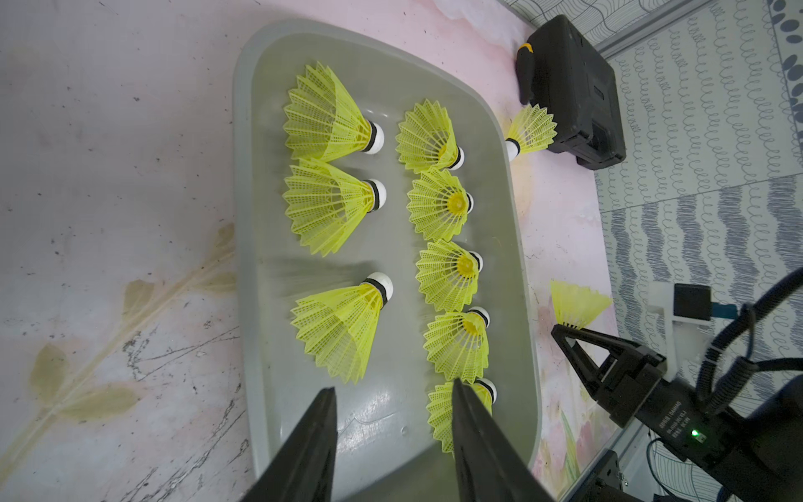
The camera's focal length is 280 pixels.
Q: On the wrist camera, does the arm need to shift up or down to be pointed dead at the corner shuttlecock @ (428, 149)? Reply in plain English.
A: For pointing at the corner shuttlecock @ (428, 149), the required shift in the wrist image is up.
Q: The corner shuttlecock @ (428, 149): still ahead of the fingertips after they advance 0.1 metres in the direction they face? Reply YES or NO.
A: YES.
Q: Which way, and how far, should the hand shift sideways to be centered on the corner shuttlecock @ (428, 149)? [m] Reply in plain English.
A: Taken left-right from the claw, the corner shuttlecock @ (428, 149) is located 0.032 metres right.
